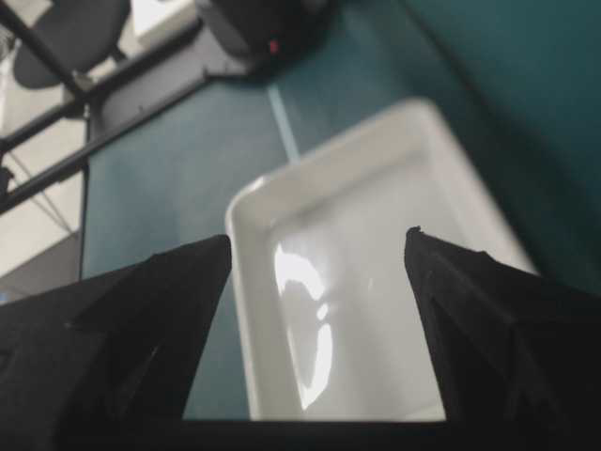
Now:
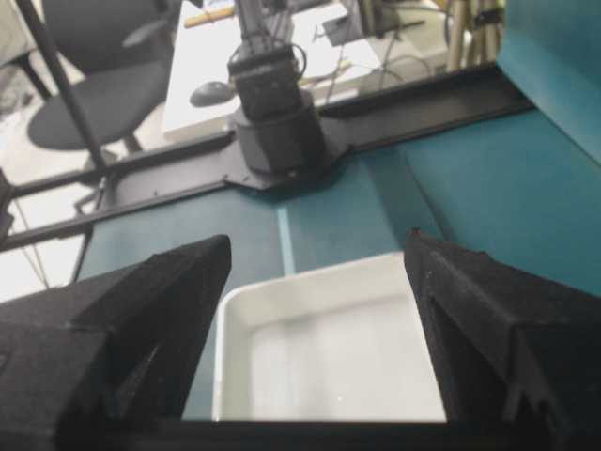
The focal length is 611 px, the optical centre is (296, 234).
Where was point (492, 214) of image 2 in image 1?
[505, 30]
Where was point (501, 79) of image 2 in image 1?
out of view
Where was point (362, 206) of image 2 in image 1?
[358, 61]
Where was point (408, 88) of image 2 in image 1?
out of view
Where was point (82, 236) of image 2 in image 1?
[80, 173]
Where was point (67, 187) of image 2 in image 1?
[54, 125]
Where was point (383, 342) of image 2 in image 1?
[408, 209]
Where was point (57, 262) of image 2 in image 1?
[63, 208]
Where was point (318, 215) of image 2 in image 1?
[312, 85]
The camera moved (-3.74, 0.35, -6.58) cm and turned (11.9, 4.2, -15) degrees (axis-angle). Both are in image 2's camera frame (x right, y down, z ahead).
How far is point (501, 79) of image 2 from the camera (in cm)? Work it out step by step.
Same point in image 1: out of view, so can't triangulate
Depth ~ 97.7 cm
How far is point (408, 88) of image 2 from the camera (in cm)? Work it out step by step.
Same point in image 1: out of view, so can't triangulate
Depth ~ 99.4 cm
